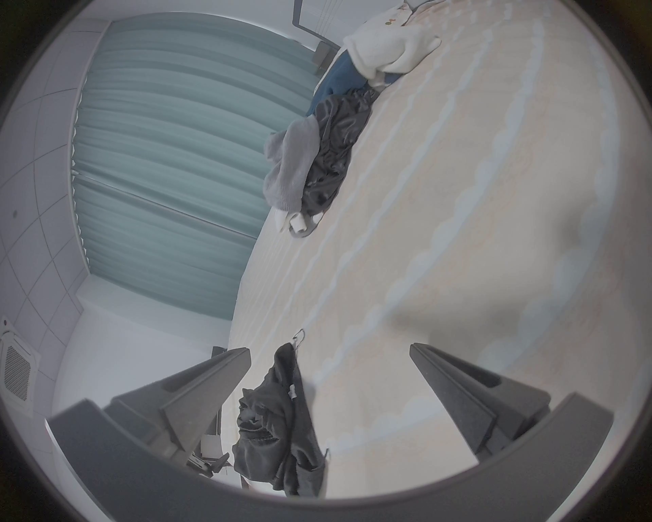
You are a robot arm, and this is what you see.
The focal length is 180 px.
farther object (the surface at (304, 379) | the surface at (267, 294))	The surface at (267, 294).
larger camera distance the surface at (463, 239) or the surface at (473, 361)	The surface at (463, 239).
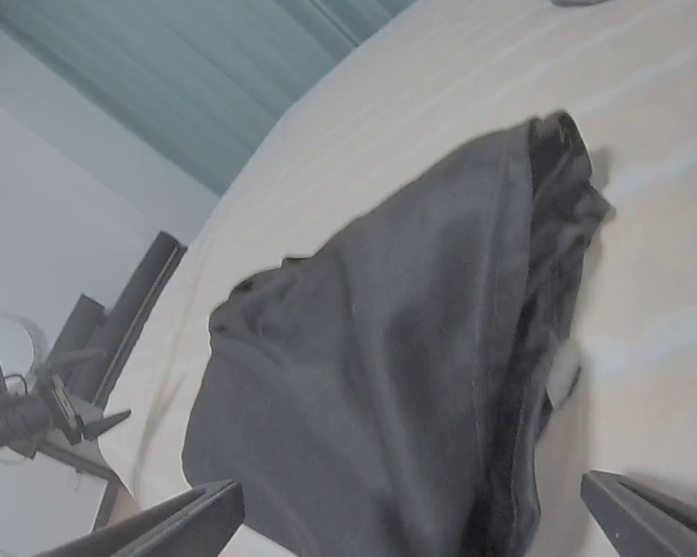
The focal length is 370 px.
farther object (the surface at (250, 329) | the surface at (635, 447))	The surface at (250, 329).
larger camera distance the surface at (359, 185) or the surface at (214, 25)	The surface at (214, 25).
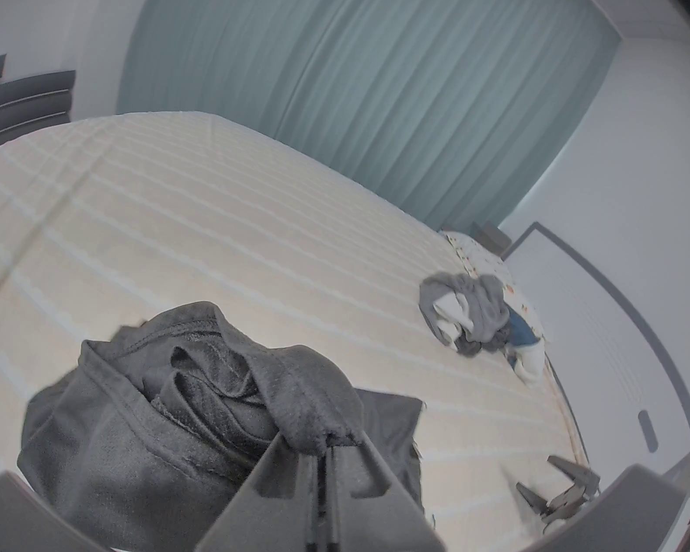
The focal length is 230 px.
farther object (the surface at (515, 249) | the surface at (528, 308))	The surface at (515, 249).
larger camera distance the surface at (336, 234) or the surface at (412, 463)	The surface at (336, 234).
